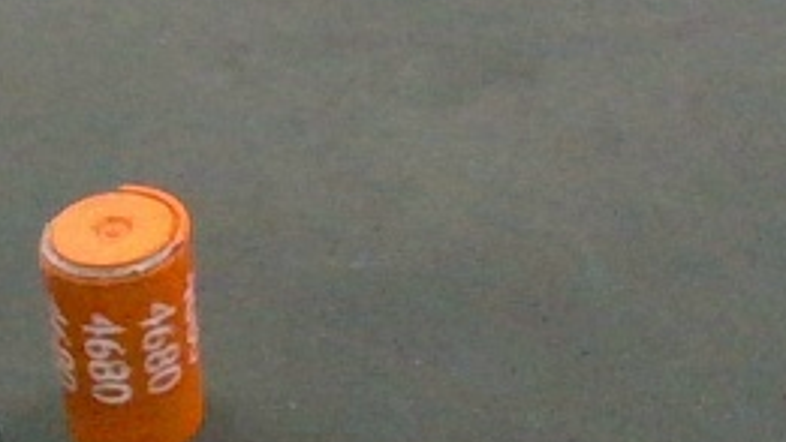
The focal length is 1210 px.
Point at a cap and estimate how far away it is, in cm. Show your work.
Location: (118, 230)
Edges: (46, 233), (185, 233)
Size in the image = 185 − 46 = 139 px
True size ≈ 3.9 cm
Depth = focal length × true size ÷ size in the image = 1210 × 3.9 ÷ 139 = 33.9 cm
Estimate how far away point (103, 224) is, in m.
0.355
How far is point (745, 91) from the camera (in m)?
0.599
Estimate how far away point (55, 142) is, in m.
0.546
